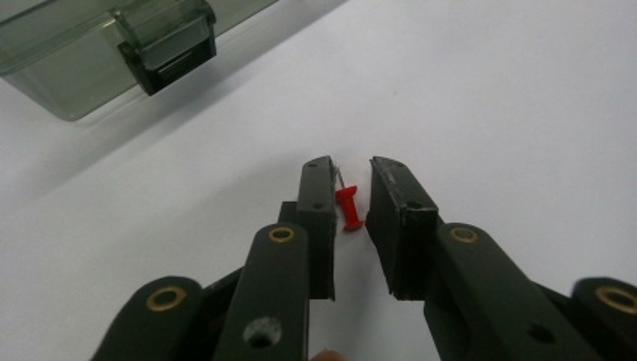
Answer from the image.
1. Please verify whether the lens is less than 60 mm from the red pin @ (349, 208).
no
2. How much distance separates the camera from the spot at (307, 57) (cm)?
12.6 cm
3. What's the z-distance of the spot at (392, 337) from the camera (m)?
0.108 m
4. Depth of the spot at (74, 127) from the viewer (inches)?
4.1 in
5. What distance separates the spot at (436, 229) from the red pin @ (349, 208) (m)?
0.041 m
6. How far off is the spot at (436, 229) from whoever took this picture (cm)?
7.3 cm
